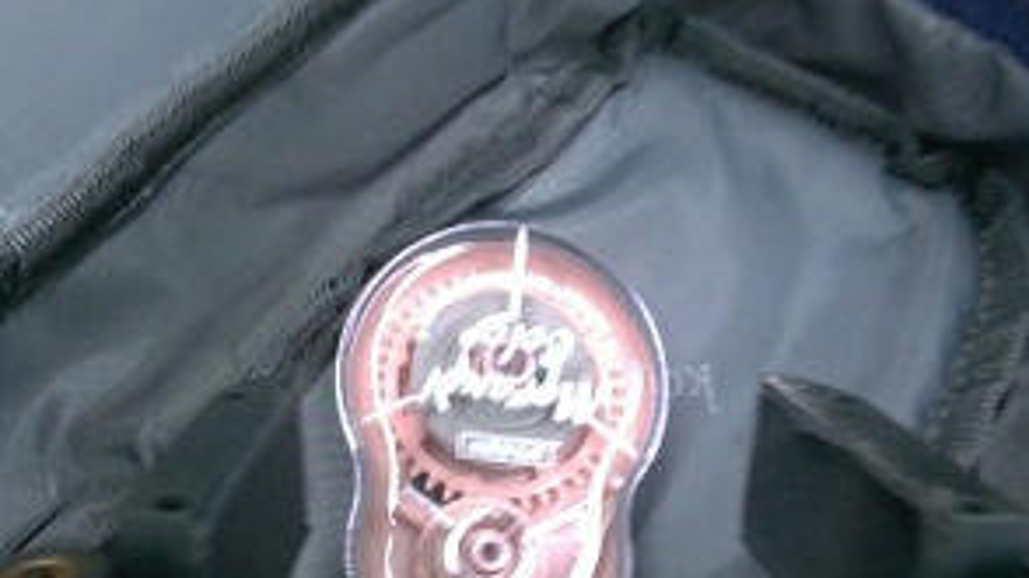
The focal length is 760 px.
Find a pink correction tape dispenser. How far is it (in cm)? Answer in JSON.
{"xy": [502, 352], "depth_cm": 11.9}
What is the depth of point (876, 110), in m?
0.14
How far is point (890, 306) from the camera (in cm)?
13.4
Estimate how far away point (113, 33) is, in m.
0.13
